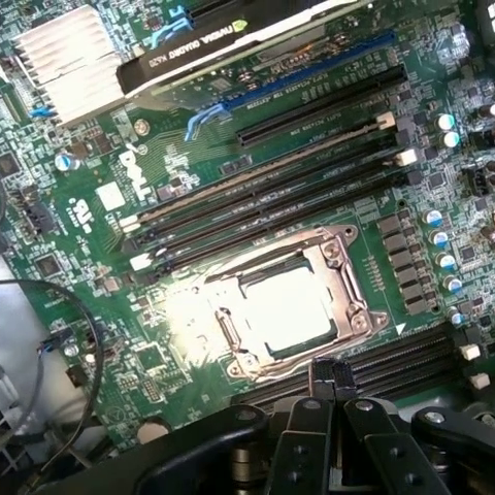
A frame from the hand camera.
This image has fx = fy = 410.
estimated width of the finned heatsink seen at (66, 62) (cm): 4.3
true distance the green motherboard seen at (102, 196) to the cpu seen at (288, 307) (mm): 120
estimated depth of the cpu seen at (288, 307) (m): 0.229
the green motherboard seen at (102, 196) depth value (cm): 22.2
